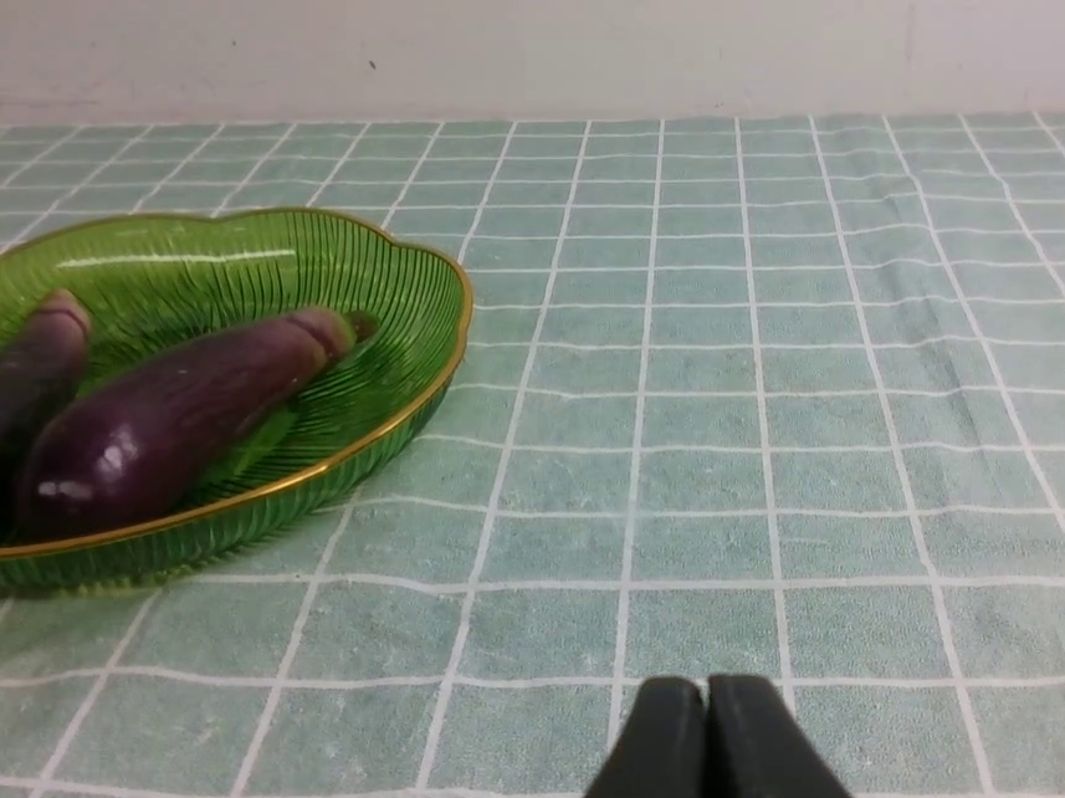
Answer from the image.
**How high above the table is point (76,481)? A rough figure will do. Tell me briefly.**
Relative to the table, the height of point (76,481) is 4 centimetres.

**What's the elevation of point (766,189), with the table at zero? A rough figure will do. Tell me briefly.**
Measured up from the table, point (766,189) is at 0 centimetres.

